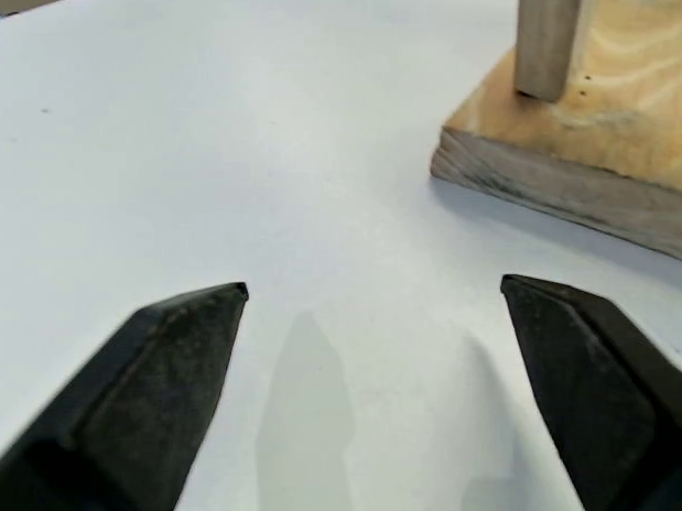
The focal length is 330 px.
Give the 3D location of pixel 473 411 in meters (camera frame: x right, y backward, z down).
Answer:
(0.040, -0.098, 0.048)

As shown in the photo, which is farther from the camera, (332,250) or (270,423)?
(332,250)

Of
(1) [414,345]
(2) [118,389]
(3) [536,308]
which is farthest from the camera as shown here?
(1) [414,345]

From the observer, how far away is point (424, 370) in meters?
0.106

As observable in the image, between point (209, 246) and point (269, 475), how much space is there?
0.093 meters

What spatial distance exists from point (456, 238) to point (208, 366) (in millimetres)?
103

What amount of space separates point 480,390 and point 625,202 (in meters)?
0.089

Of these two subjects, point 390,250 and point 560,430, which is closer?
point 560,430

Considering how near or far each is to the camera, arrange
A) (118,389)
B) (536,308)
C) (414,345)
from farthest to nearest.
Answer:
1. (414,345)
2. (536,308)
3. (118,389)

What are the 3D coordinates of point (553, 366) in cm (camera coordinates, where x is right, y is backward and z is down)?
(4.7, -7.1, 2.5)

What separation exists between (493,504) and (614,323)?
60 millimetres

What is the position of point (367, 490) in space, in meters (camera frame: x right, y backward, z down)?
(0.007, -0.086, 0.064)

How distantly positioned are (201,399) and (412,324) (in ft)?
0.235

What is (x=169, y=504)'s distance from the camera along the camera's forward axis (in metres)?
0.060

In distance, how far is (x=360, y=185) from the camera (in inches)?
6.30

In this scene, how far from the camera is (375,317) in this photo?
119 millimetres

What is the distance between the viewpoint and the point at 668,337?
102mm

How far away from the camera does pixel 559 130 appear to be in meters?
0.133

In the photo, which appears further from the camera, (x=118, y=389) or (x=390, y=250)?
(x=390, y=250)

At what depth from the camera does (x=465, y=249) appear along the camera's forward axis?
13.2 centimetres

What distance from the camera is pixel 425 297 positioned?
122 millimetres

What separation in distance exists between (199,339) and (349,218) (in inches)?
3.50

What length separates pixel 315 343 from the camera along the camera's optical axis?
0.380 feet
